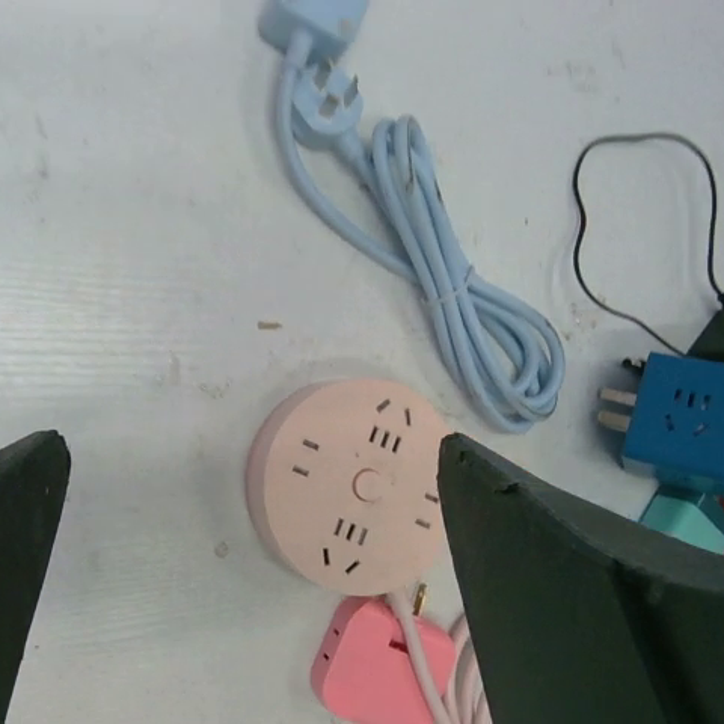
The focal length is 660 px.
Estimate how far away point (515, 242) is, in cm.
36.6
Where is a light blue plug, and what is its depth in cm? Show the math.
Location: (326, 91)
Opposite edges: (328, 61), (328, 148)
Span in pixels = 148 - 61 = 87 px
True span ≈ 4.3 cm
Distance from the camera = focal length × true span / span in pixels = 660 × 4.3 / 87 = 32.6 cm
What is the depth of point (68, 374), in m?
0.292
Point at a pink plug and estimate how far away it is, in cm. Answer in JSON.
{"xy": [367, 690], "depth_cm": 31.5}
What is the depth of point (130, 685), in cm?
29.7
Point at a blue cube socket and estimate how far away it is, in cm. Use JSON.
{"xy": [705, 403], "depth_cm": 33.1}
